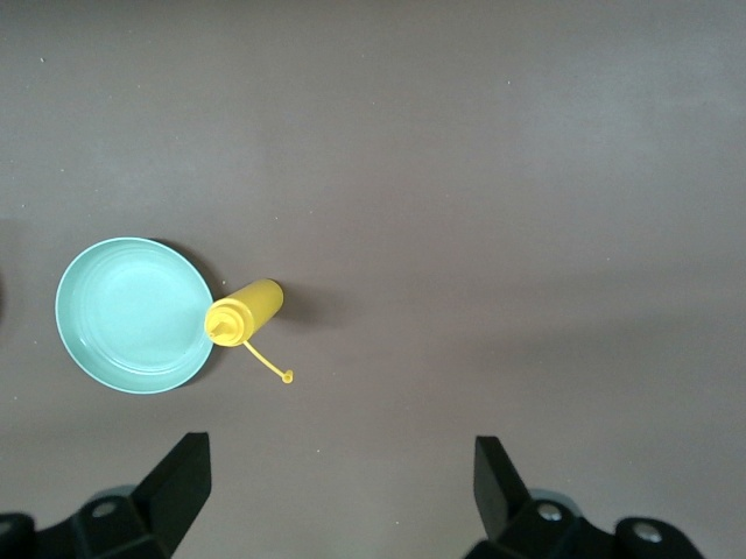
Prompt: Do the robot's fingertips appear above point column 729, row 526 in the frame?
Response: yes

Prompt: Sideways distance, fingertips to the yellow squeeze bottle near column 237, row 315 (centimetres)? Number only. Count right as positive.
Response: -11.6

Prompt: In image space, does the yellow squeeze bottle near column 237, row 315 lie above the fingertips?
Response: yes

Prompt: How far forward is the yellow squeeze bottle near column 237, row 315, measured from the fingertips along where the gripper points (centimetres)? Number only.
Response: 25.8

